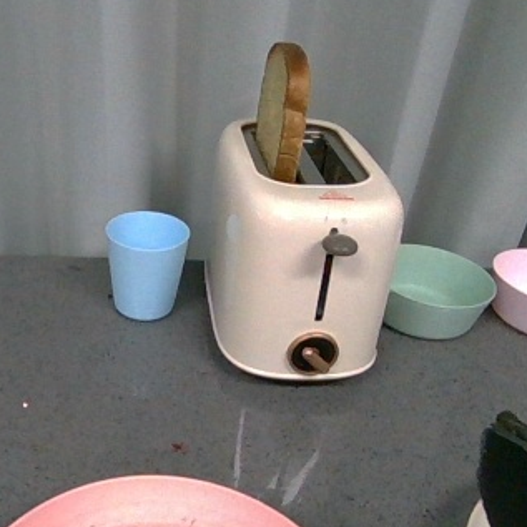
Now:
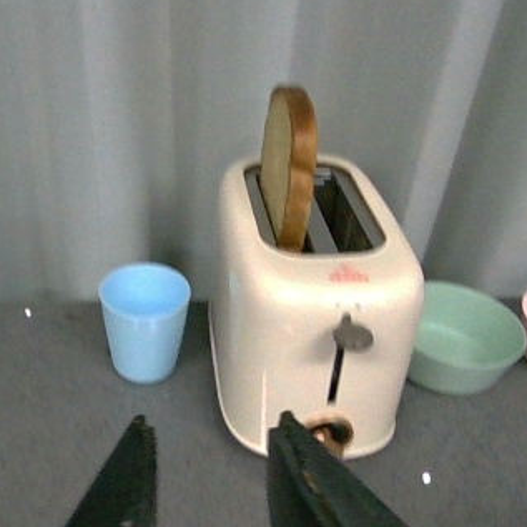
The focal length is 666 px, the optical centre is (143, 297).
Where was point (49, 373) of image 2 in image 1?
[53, 311]
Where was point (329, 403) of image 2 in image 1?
[317, 319]
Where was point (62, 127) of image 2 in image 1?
[76, 83]
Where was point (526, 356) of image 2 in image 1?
[495, 307]
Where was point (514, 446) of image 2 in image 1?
[485, 380]
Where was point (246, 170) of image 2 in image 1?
[243, 126]
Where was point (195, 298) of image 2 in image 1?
[193, 254]
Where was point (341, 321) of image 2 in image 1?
[329, 233]
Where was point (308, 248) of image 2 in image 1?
[299, 181]
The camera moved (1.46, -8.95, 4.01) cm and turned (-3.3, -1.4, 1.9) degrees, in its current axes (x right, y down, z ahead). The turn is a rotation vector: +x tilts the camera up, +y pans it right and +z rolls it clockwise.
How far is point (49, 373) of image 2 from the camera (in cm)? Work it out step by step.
Same point in image 1: (53, 311)
Lens distortion: small
Corrected for the turn = (53, 311) rotated by (3.3, 1.4, -1.9) degrees = (69, 275)
Disparity in y = 275 − 373 = -98 px
Pixels from centre = 275 − 297 = -22 px
Depth = (focal length × move down − pixels from centre × move ahead) / disparity = (666 × (-8.95) − (-22) × 4.01) / (-98) = (-5960.7 − (-88.22)) / (-98) = -5872.48 / (-98) = 59.9 cm
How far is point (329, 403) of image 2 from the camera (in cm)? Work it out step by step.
Same point in image 1: (317, 319)
Lens distortion: small
Corrected for the turn = (317, 319) rotated by (3.3, 1.4, -1.9) degrees = (335, 275)
Disparity in y = 275 − 403 = -128 px
Pixels from centre = 275 − 297 = -22 px
Depth = (focal length × move down − pixels from centre × move ahead) / disparity = (666 × (-8.95) − (-22) × 4.01) / (-128) = (-5960.7 − (-88.22)) / (-128) = -5872.48 / (-128) = 45.9 cm
